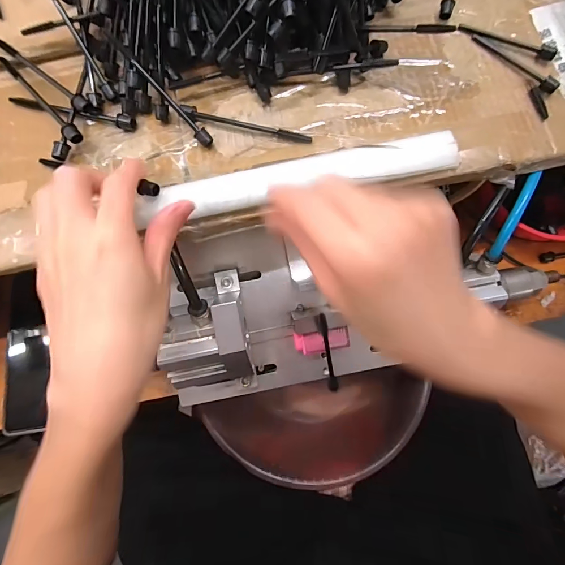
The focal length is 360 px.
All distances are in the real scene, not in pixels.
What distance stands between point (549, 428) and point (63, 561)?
12.72 inches

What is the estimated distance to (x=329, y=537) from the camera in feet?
1.396

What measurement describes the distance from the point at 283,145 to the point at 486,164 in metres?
0.148

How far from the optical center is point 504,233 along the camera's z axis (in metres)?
0.263

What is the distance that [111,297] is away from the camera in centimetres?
18.3

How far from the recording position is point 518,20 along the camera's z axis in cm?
26.3

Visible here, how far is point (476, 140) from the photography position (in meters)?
0.248

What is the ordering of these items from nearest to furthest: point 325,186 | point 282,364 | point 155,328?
1. point 325,186
2. point 155,328
3. point 282,364

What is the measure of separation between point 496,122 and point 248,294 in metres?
0.245

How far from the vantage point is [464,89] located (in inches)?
10.08

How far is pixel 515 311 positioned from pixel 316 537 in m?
0.328

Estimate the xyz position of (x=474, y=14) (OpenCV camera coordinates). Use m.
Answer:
(0.155, -0.217, 0.265)

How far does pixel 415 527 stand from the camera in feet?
1.407

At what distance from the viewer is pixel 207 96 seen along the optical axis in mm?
264

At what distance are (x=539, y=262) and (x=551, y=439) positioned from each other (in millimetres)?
208

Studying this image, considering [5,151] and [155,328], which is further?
[5,151]

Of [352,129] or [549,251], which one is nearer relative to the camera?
[352,129]

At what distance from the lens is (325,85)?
0.261m

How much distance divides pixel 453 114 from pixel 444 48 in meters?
0.059

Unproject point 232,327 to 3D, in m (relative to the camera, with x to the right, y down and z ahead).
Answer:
(-0.036, 0.031, 0.266)

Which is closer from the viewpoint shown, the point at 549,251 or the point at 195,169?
the point at 195,169

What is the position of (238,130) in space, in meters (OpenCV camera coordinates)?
(-0.032, -0.116, 0.260)

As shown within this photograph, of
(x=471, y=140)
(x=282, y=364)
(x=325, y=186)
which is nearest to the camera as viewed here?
(x=325, y=186)
